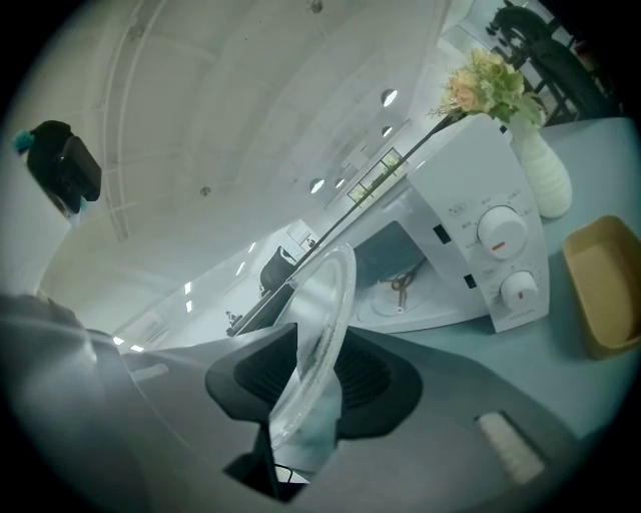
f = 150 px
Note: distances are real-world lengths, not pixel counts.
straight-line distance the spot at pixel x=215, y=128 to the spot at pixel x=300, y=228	164 inches
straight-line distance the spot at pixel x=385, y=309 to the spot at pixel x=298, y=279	8 inches
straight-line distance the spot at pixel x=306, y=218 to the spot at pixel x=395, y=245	203 inches
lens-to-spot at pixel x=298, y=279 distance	13 inches
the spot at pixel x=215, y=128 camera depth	63 inches
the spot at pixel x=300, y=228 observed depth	220 inches
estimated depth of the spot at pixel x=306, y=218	213 inches
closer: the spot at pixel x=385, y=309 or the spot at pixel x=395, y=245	The spot at pixel x=385, y=309
